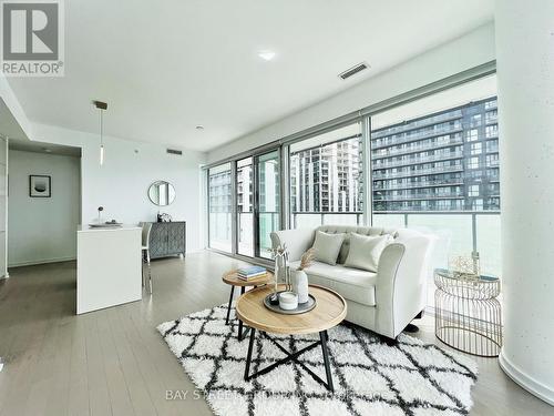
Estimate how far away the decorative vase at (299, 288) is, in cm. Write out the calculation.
Opposite edges: (299, 269), (301, 303)
Physical span ≈ 24.1 cm
Apparent span = √((301 − 299)² + (303 − 269)²) = 34 px
Focal length ≈ 240 px
Depth = focal length × physical span / apparent span = 240 × 24.1 / 34 = 170.1 cm
